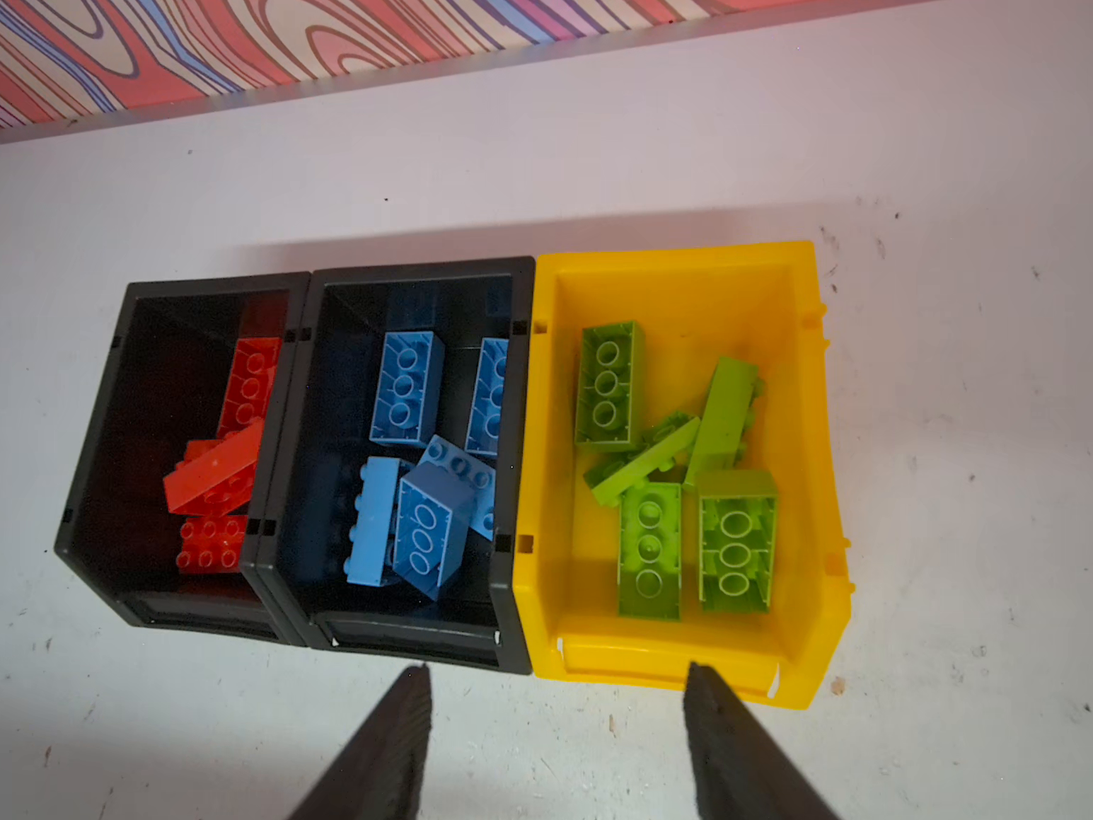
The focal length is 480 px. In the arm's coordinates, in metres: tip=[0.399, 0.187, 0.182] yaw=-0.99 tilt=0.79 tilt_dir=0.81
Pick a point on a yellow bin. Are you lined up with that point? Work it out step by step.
Yellow bin: at (810, 441)
Going straight down, the gripper lands at: (608, 627)
Offset right in the picture ≈ 0.084 m
Offset up in the picture ≈ 0.067 m
Picture right, in the arm's axes = (cos(yaw), sin(yaw)) = (cos(-0.99), sin(-0.99)) = (0.549, -0.836)
Picture up, in the arm's axes = (-sin(yaw), cos(yaw)) = (0.836, 0.549)
Move = offset right × picture right + offset up × picture up = 0.084 × (0.549, -0.836) + 0.067 × (0.836, 0.549) = (0.102, -0.033) m
Goal = tip + move = (0.399, 0.187) + (0.102, -0.033) = (0.501, 0.154) m
Distance to move = √(0.102² + (-0.033)²) = 0.107 m
Lined up (within 0.02 m)? 0.107 ≥ 0.02, so no
